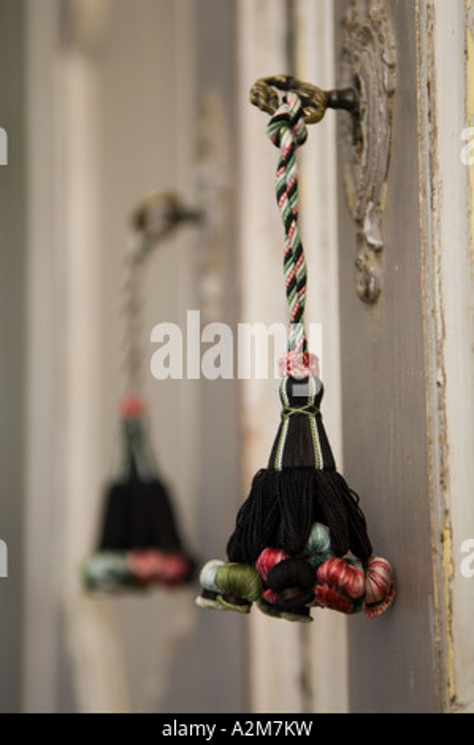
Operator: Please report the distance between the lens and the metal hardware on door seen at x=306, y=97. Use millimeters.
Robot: approximately 623 millimetres
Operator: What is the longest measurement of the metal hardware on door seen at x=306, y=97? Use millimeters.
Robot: approximately 46 millimetres
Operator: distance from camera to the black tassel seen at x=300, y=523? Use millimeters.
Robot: approximately 580 millimetres
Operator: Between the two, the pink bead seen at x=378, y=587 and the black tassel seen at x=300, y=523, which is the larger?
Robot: the black tassel
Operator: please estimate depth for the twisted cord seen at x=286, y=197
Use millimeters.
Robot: approximately 606 millimetres
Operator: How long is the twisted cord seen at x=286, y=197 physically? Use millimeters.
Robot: approximately 110 millimetres
